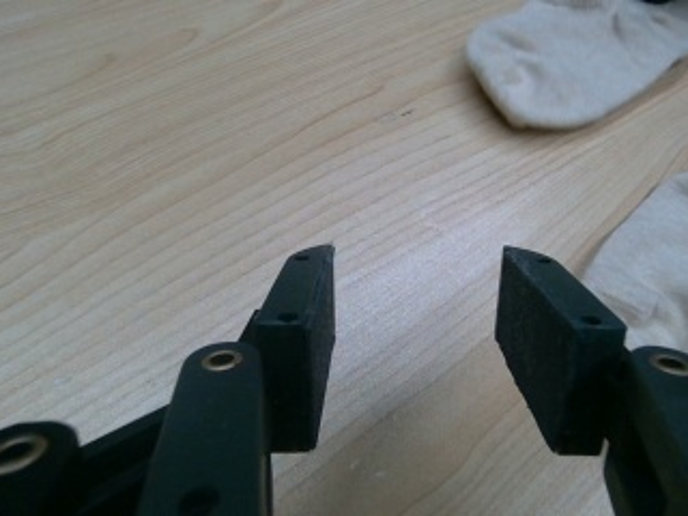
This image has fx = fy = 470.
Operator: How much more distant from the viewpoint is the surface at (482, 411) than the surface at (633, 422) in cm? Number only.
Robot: 6.8
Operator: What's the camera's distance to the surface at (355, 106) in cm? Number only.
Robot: 20.9
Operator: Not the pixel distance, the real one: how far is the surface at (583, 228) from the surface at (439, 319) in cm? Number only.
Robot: 6.9
